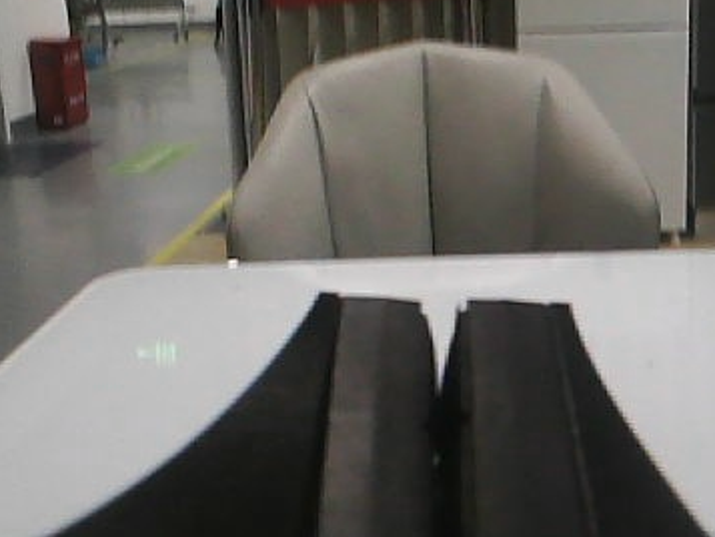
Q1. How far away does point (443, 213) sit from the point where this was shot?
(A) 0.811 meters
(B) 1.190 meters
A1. B

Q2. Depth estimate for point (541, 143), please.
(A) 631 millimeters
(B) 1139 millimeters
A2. B

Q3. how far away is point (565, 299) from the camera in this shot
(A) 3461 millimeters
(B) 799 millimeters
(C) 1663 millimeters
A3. B

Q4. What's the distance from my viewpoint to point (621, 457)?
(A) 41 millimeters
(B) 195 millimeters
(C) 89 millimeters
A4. C

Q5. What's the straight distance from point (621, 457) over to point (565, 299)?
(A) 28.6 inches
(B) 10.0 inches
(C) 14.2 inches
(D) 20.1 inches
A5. A

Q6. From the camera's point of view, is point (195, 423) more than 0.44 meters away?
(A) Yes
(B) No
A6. A

